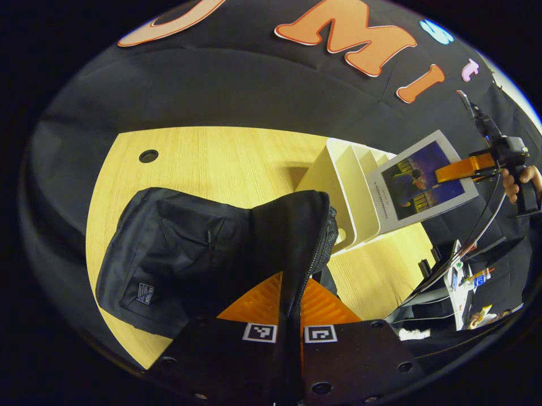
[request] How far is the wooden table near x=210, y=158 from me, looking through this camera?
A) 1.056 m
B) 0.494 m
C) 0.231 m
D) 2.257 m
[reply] B
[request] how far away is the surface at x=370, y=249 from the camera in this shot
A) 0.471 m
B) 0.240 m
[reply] A
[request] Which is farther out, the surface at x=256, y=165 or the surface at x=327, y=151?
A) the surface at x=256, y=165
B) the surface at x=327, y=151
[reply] A
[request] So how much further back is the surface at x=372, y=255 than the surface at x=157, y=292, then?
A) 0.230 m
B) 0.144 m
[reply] A
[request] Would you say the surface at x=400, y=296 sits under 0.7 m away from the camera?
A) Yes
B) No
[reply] A
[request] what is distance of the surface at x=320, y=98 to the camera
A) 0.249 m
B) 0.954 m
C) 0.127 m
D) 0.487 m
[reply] D
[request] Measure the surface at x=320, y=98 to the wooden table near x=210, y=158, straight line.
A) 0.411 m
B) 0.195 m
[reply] A
